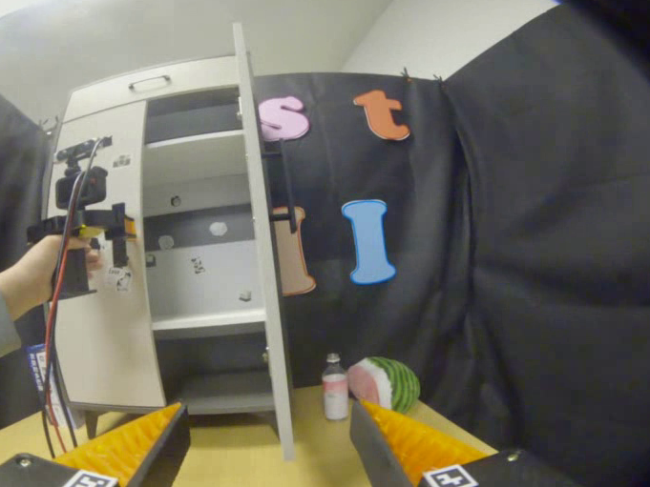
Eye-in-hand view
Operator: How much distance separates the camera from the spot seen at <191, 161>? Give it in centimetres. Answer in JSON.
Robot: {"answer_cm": 71.8}
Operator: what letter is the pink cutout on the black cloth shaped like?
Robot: the letter s
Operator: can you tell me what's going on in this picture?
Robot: a hand holds a gripper device next to a pale cabinet with its door open, with a bottle and a watermelon on the table and colorful letters on a black cloth behind.
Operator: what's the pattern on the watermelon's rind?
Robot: dark and light green stripes
